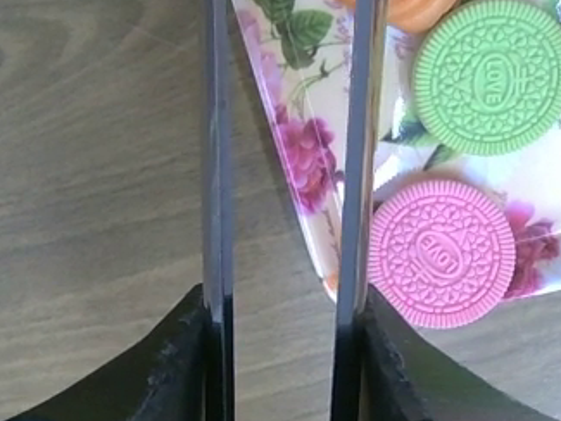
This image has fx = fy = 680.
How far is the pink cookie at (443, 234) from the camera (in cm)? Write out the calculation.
Real span ≈ 4.5 cm
Opposite edges: (435, 328), (449, 179)
Apparent span = √((449 - 435)² + (328 - 179)²) = 150 px
Depth = focal length · real span / apparent span = 680 · 4.5 / 150 = 20.4 cm
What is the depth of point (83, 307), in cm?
23.0
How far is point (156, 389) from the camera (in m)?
0.089
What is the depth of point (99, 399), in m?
0.085
